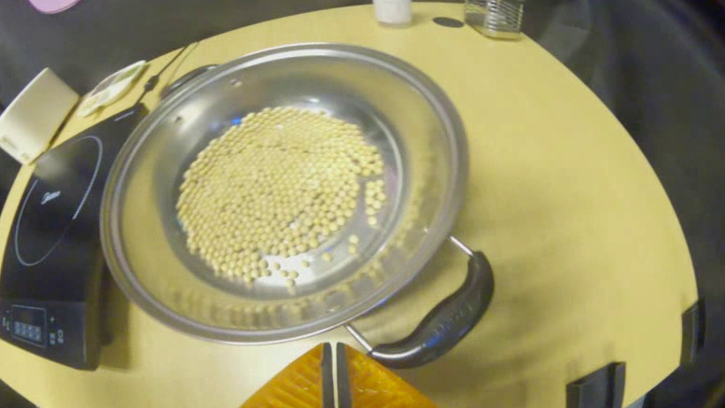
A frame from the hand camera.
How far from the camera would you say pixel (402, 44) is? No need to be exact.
41 centimetres

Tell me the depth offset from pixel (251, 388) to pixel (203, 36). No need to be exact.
34 centimetres

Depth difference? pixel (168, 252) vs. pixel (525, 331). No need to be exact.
3 centimetres

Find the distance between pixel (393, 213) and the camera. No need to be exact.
24 centimetres

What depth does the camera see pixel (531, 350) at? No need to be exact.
18 centimetres

